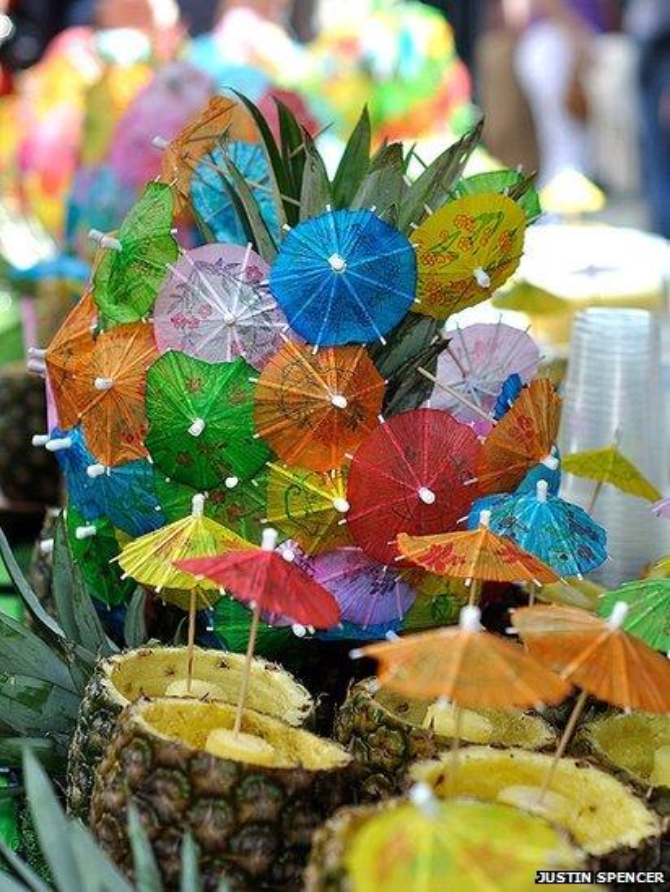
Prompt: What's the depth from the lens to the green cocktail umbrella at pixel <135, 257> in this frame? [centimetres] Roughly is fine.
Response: The camera is 127 cm from the green cocktail umbrella at pixel <135, 257>.

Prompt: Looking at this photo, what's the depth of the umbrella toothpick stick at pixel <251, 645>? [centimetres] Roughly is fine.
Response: It's about 101 cm away.

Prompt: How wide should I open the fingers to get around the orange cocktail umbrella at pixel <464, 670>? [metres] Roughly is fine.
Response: Close to 0.09 m.

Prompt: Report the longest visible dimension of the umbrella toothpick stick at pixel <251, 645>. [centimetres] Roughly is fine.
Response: Somewhere around 9 cm.

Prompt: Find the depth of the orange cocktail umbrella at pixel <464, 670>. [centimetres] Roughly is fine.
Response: Somewhere near 91 cm.

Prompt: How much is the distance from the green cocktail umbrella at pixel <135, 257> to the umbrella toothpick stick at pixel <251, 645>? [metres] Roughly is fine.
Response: Around 0.33 m, point to point.

